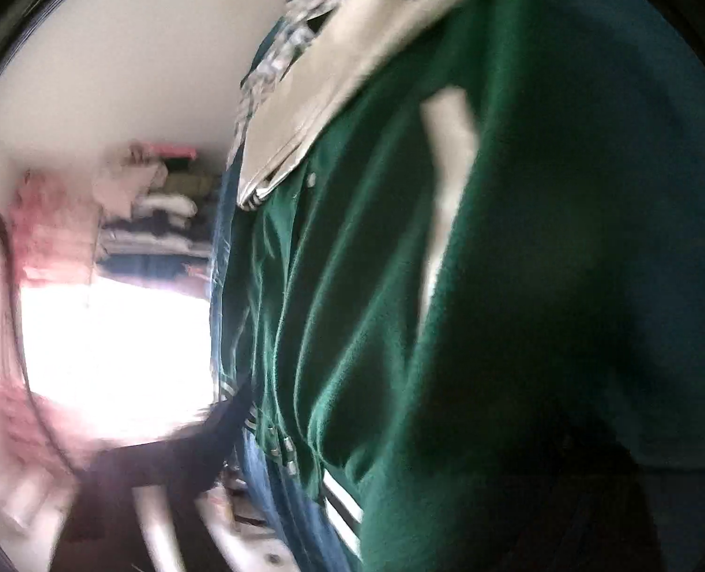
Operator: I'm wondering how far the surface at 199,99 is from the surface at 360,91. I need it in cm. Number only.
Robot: 143.8
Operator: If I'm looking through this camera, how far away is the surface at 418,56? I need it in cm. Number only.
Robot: 12.9
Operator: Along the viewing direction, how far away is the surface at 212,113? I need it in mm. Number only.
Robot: 1204
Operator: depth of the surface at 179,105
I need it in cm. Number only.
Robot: 108.9
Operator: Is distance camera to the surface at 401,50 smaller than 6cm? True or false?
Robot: False
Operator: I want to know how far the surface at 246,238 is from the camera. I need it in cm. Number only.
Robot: 43.2
